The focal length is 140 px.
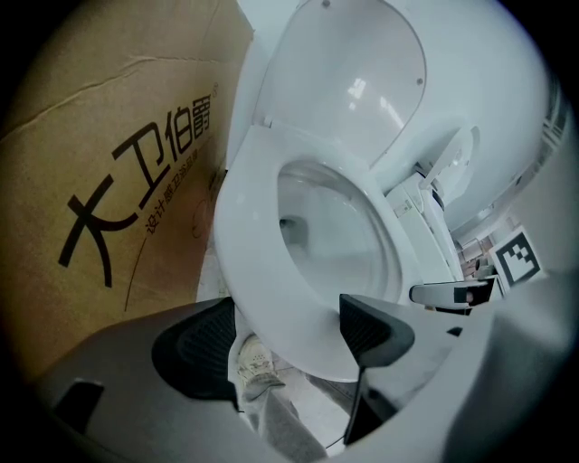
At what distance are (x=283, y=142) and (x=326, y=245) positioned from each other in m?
0.277

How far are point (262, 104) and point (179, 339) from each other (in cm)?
35.2

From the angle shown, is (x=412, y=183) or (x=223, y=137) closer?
(x=223, y=137)

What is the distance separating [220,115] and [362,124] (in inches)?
14.42

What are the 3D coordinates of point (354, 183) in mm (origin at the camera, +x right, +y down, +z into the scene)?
(153, -111, 290)

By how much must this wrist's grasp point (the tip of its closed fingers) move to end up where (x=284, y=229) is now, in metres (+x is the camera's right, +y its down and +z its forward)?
(-0.021, -0.059, 0.378)

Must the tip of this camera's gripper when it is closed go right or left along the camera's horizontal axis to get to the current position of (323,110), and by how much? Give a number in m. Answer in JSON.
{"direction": "right", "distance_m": 0.069}

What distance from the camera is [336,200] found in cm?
37.2

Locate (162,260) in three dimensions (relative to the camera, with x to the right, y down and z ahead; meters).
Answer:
(-0.199, 0.048, 0.169)

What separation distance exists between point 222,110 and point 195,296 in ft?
1.841

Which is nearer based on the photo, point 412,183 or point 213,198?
point 213,198

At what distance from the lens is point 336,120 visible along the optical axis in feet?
0.838

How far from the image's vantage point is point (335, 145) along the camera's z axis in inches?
12.00

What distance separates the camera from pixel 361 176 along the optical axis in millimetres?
304

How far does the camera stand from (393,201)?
2.178ft

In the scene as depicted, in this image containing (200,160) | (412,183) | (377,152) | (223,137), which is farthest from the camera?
(412,183)

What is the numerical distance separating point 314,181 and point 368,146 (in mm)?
180

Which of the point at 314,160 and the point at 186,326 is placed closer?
the point at 186,326

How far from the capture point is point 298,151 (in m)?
0.241

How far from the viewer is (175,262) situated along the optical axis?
21.7 cm

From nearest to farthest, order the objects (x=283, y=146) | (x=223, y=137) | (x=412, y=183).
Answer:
(x=283, y=146)
(x=223, y=137)
(x=412, y=183)

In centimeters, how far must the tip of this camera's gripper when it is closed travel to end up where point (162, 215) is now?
21.1

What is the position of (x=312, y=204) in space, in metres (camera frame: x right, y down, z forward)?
(0.074, -0.079, 0.405)

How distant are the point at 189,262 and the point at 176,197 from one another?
18.4 centimetres

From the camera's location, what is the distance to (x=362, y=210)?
0.321 meters

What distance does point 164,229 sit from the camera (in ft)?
0.552

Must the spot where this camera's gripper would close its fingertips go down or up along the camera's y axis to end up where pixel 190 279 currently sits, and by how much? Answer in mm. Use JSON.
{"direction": "down", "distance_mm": 80}
